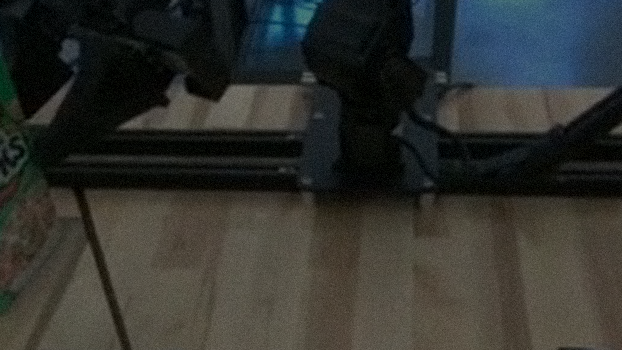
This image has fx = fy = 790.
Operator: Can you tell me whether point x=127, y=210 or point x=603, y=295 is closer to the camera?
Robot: point x=603, y=295
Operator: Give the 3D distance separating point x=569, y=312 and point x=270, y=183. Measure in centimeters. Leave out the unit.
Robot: 29.0
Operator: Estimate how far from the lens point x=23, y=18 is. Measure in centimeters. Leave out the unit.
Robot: 46.0
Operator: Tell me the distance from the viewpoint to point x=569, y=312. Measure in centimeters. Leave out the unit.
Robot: 59.9
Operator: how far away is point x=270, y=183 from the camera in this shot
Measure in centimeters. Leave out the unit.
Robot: 73.6
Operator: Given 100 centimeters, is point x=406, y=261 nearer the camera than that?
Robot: Yep.
